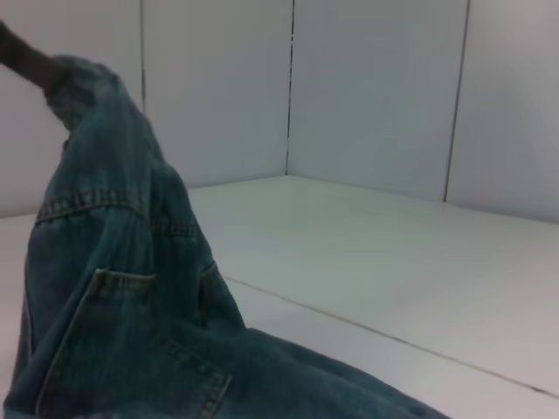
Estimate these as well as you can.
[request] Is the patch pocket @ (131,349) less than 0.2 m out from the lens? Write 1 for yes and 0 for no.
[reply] 0
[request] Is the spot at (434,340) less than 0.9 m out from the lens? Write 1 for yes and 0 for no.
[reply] 1
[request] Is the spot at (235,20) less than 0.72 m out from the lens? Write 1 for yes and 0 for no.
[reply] 0
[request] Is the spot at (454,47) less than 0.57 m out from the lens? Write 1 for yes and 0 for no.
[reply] 0
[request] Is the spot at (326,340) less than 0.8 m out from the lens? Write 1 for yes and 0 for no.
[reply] 1
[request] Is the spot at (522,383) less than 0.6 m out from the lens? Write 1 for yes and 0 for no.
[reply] 1
